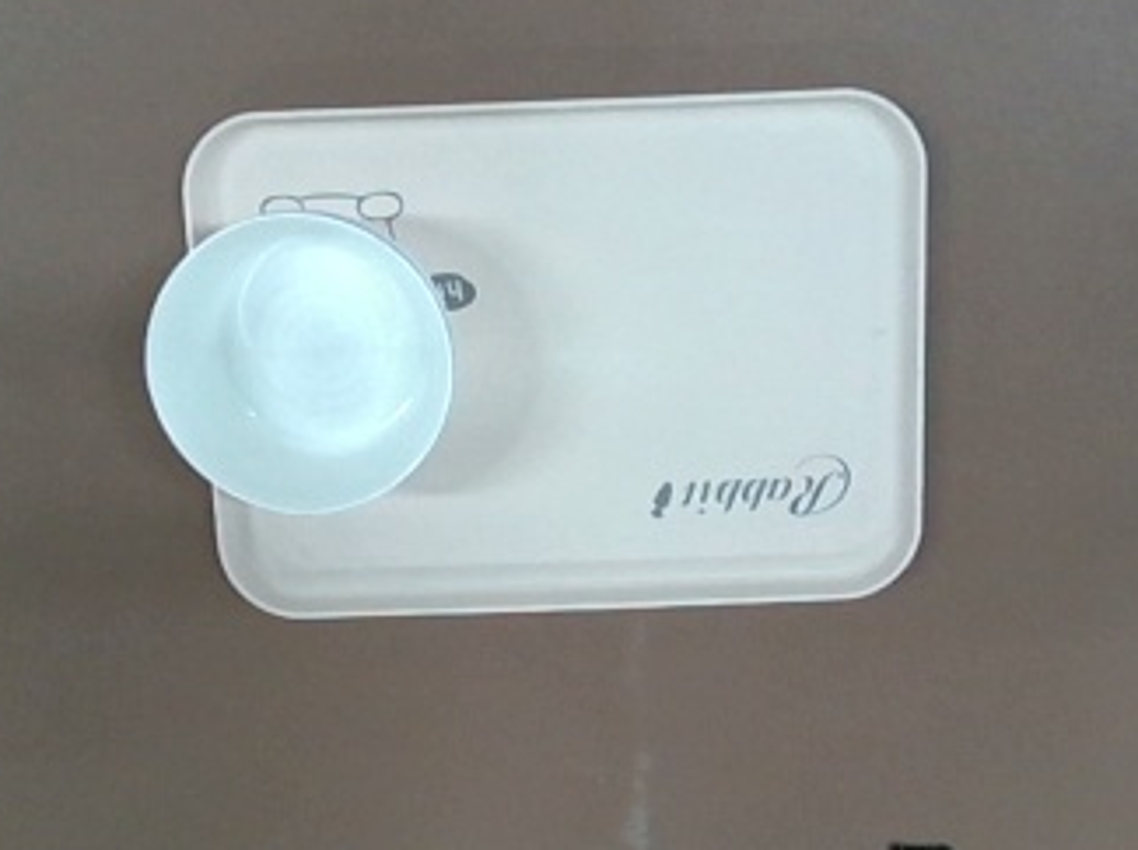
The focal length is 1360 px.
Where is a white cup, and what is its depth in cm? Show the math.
Pixel: (295, 348)
Edge pixels: (145, 363), (449, 363)
Apparent size = 449 - 145 = 304 px
Physical size ~ 11.7 cm
Depth = focal length * physical size / apparent size = 1360 * 11.7 / 304 = 52.3 cm
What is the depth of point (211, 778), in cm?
62.5
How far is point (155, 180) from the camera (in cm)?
56.8
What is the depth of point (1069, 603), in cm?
60.3
